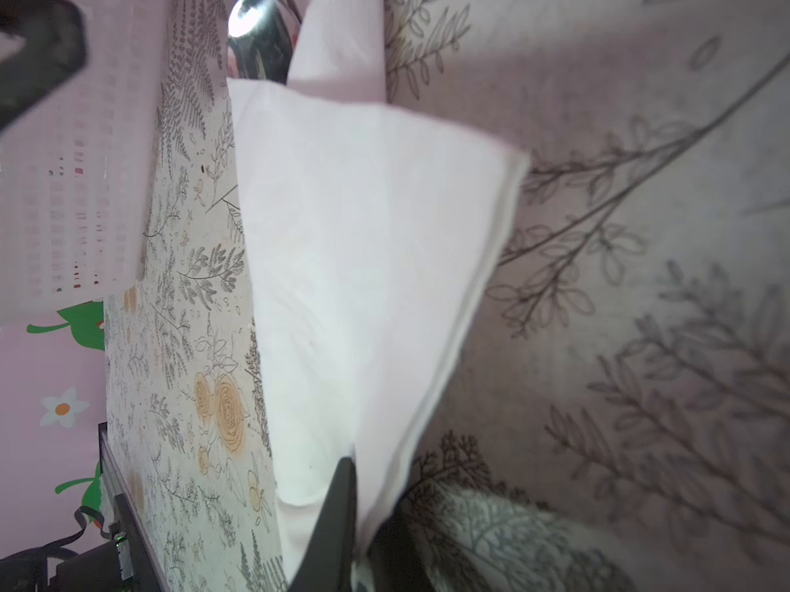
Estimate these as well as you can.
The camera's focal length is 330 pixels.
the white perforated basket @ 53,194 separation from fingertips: 0.280 metres
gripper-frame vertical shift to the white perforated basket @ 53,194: 0.039 metres up
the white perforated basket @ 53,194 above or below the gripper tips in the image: above
